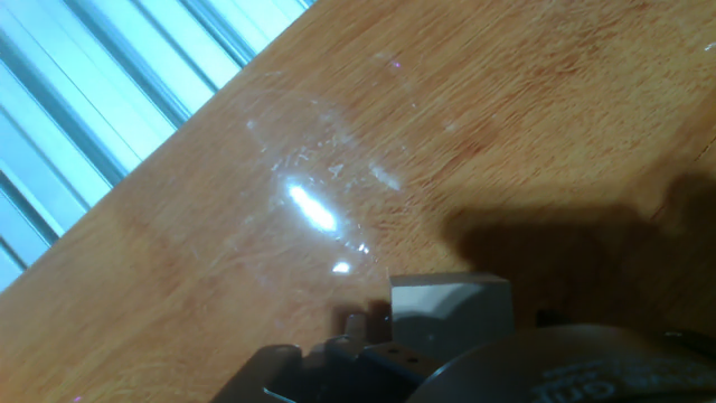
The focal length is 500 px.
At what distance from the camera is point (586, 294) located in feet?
0.824

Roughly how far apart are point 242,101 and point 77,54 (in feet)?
0.299

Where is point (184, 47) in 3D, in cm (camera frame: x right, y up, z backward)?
(-9.4, 8.1, -26.3)

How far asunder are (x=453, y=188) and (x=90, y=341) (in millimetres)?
201

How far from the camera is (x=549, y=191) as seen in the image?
0.253 metres

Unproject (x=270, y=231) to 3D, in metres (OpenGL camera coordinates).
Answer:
(-0.048, -0.014, -0.258)

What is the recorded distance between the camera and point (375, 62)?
25.8 centimetres

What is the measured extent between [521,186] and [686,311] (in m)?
0.101

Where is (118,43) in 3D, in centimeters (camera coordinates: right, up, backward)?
(-12.9, 8.4, -26.5)

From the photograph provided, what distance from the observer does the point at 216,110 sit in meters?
0.260

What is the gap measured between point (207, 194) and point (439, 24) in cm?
14.6

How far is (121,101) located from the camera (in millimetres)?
264

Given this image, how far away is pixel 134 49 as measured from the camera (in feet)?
0.867

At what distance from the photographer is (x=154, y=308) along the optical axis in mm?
259

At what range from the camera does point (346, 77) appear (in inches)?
10.16

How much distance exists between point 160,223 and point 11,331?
0.096 m

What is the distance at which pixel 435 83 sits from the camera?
0.841 feet

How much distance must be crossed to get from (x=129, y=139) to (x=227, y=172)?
55mm
